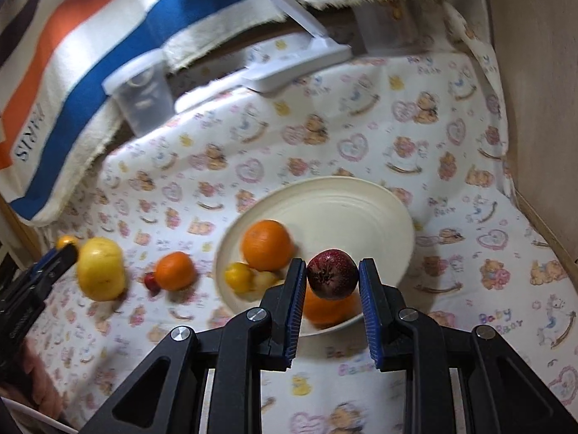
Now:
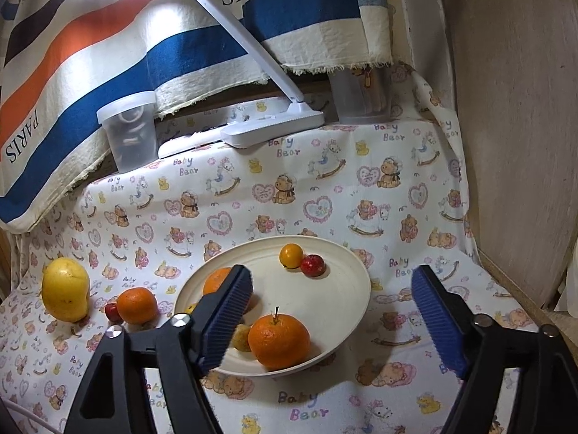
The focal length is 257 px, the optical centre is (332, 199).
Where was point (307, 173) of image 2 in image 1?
[339, 111]
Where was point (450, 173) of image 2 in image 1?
[488, 109]
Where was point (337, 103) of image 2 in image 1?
[364, 36]
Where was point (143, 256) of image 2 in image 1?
[174, 216]
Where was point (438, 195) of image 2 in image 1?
[476, 131]
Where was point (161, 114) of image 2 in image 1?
[173, 70]
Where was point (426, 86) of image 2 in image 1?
[460, 18]
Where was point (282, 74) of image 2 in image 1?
[300, 10]
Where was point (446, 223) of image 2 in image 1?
[484, 161]
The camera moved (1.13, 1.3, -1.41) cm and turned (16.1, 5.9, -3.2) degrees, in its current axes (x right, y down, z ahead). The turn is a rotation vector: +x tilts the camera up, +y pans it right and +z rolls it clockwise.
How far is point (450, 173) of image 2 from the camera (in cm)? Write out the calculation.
In image 1: (488, 109)
Lens distortion: too large to triangulate
Depth by eye ≈ 31.8 cm
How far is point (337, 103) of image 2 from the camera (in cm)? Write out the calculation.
In image 1: (364, 36)
Lens distortion: too large to triangulate
Depth by eye ≈ 33.2 cm
